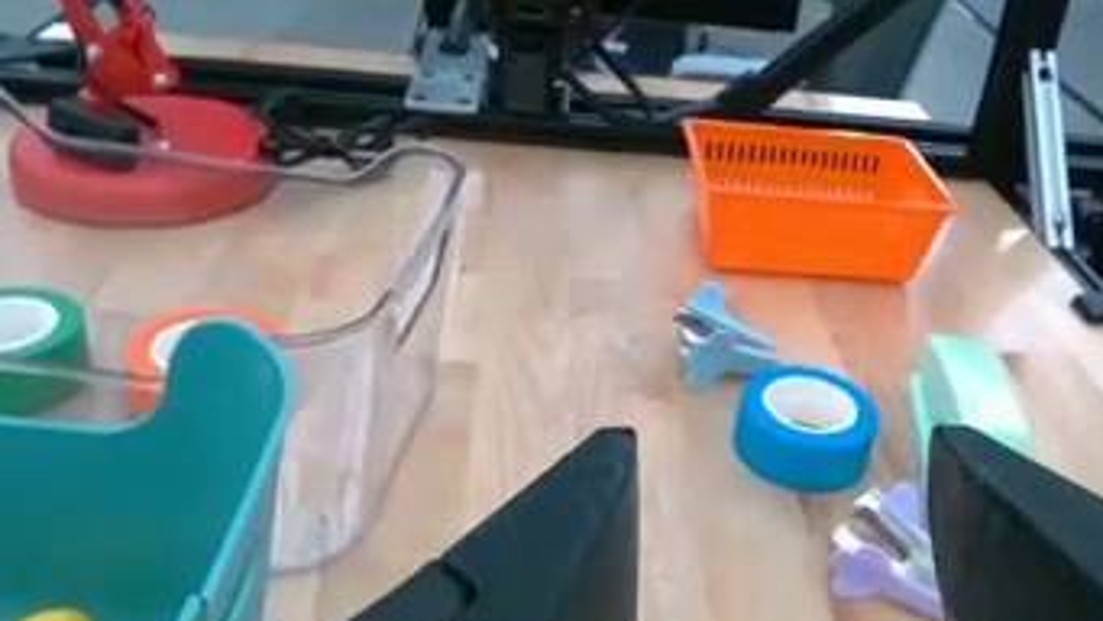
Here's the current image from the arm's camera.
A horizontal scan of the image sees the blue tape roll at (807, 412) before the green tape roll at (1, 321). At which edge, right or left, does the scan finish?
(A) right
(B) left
B

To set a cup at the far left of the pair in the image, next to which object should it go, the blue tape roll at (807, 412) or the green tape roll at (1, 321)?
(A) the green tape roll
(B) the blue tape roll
A

